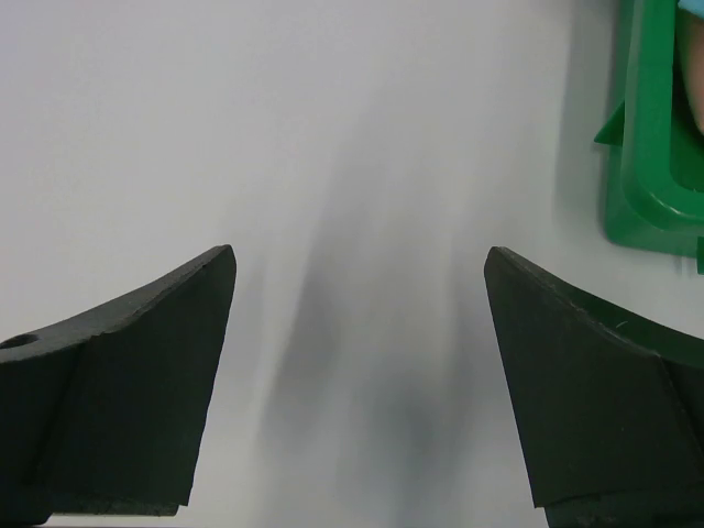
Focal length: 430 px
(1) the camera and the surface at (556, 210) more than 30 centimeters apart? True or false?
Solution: False.
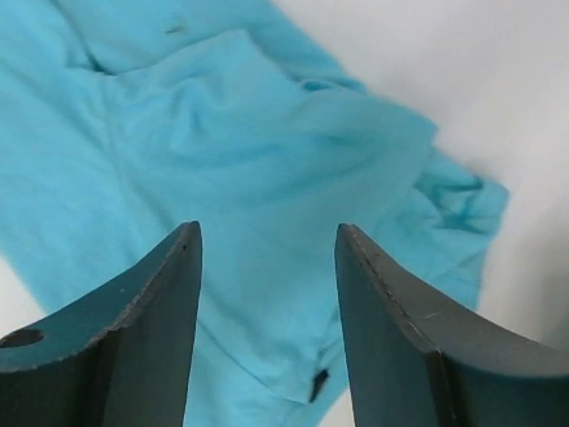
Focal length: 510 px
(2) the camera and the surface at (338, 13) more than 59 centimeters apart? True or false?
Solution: False.
